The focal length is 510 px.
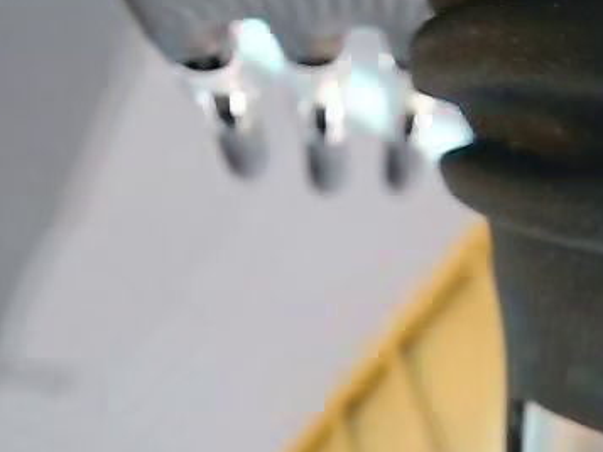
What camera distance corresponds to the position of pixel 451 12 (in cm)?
6.6

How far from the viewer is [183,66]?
0.424 ft

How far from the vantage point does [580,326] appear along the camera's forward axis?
6.0cm

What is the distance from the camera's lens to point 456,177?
0.220 feet

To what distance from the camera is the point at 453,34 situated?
0.212 feet

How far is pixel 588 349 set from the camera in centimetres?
6.0

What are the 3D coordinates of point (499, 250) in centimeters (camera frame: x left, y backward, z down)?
(-2.8, -7.0, 0.3)

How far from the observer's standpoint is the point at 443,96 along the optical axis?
75mm

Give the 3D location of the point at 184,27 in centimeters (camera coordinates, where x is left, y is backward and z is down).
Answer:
(2.2, -10.8, -3.8)

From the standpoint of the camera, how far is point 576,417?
0.064 metres

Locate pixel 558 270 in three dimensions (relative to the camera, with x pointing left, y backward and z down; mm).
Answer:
(-32, -61, 5)

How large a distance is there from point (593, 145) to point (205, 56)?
0.271ft

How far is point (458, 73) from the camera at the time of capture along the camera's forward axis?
0.065 m
